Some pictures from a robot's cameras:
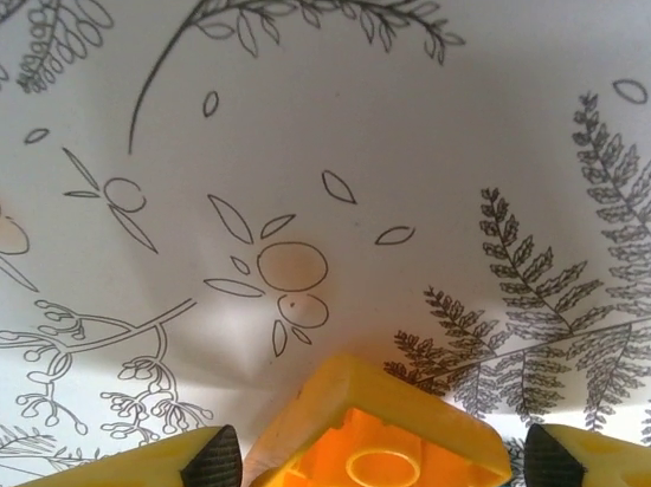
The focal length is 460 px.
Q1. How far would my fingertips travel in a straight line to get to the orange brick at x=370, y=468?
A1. 1.3 cm

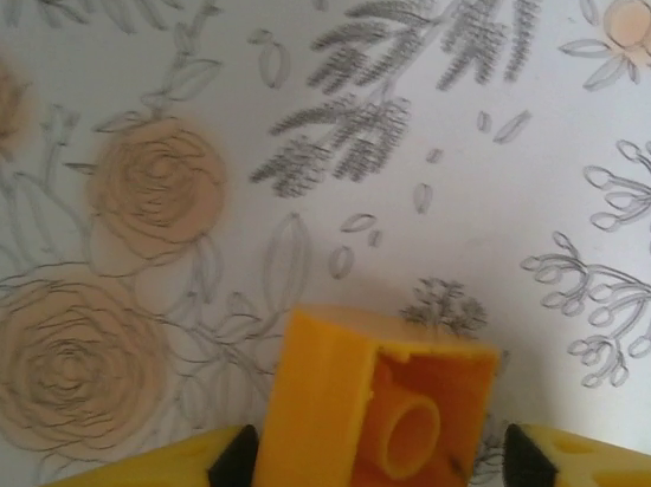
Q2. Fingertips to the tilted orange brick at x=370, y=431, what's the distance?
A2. 2.7 cm

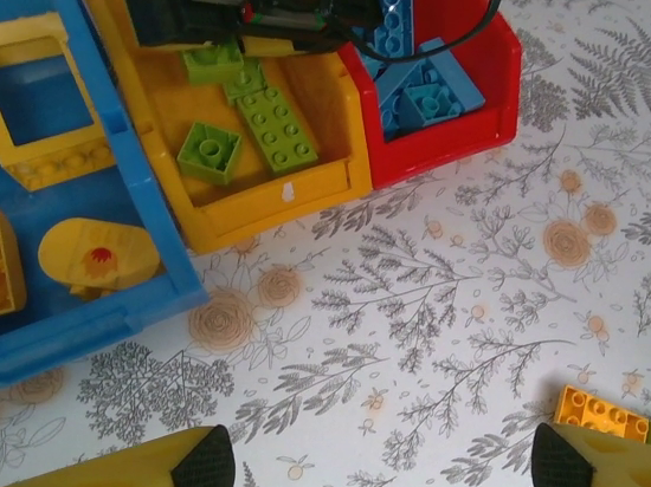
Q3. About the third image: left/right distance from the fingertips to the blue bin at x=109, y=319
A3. 13.5 cm to the left

